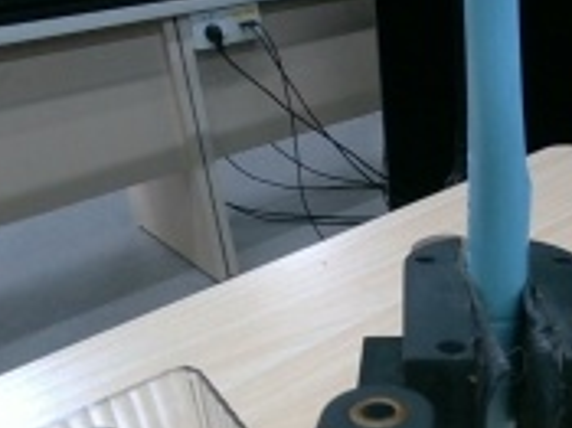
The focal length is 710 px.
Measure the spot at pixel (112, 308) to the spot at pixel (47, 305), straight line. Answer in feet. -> 0.7 ft
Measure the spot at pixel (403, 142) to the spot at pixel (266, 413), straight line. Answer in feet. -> 4.3 ft
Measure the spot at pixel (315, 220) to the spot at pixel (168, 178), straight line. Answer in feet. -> 1.4 ft
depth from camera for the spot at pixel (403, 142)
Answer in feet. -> 5.3 ft
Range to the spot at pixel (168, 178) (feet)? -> 6.5 ft
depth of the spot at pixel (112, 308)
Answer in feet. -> 6.4 ft
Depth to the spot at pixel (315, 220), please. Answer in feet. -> 6.9 ft
